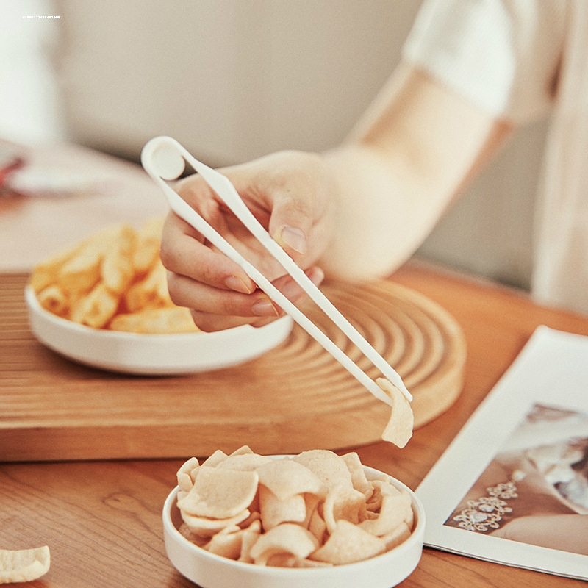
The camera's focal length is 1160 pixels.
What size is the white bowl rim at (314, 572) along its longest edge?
Somewhere around 10.6 cm.
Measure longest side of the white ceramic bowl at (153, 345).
It's 14.0 cm long.
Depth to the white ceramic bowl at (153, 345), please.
65.9 cm, roughly.
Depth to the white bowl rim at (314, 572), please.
That's 47.1 cm.
